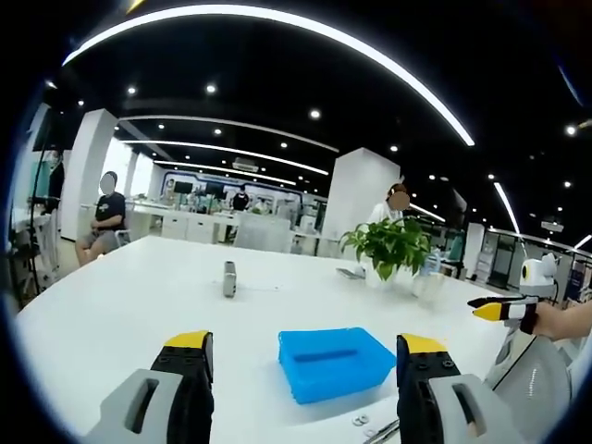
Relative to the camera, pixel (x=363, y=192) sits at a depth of 303.2 cm.
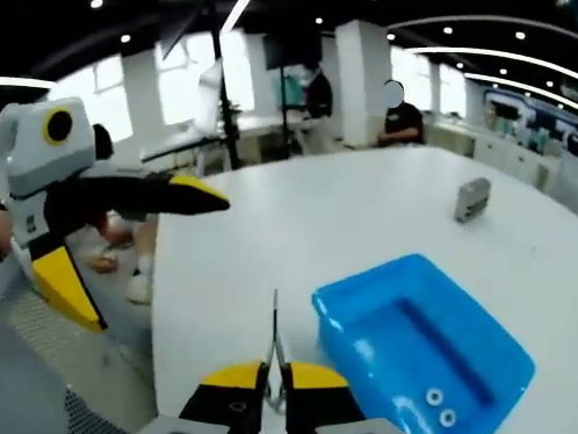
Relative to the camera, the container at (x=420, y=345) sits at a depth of 17.9 cm.
